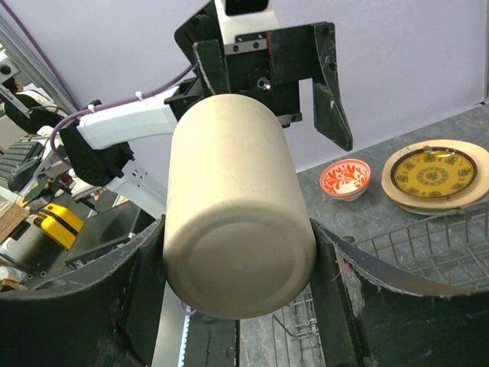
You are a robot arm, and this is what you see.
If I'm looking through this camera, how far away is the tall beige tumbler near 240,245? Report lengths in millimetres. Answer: About 115 millimetres
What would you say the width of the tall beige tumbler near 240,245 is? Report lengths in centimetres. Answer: About 5.9 centimetres
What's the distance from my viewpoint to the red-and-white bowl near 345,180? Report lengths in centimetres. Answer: About 71.9 centimetres
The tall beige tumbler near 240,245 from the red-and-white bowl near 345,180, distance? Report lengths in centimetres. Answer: About 65.3 centimetres
